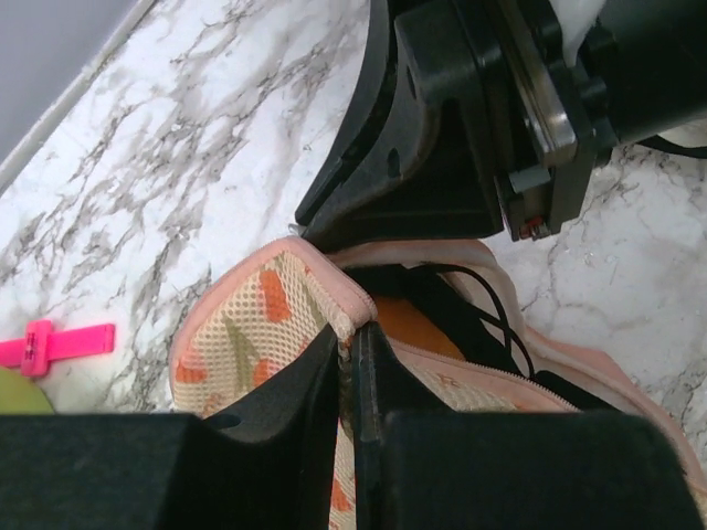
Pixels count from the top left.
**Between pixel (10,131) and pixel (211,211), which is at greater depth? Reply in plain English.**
Pixel (10,131), it's more distant.

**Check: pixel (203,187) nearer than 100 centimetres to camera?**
yes

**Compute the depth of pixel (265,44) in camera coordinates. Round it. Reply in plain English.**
It's about 47 centimetres away.

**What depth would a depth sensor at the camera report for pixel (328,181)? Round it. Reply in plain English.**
Looks like 17 centimetres.

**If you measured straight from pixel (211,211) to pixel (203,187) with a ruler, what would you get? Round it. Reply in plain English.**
approx 3 centimetres

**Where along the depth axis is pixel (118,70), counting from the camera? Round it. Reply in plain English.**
It's about 53 centimetres away.

